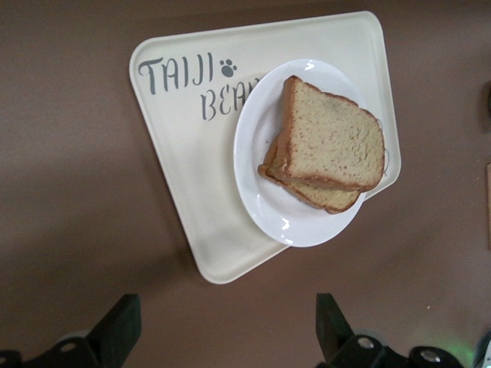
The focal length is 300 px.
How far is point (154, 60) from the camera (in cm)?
28.6
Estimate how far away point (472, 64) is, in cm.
61.0
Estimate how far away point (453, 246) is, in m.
0.636
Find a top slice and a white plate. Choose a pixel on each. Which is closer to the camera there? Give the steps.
Top slice: at (330, 138), depth ≈ 32.7 cm
White plate: at (295, 224), depth ≈ 38.0 cm
Depths: 32.7 < 38.0
Closer: top slice
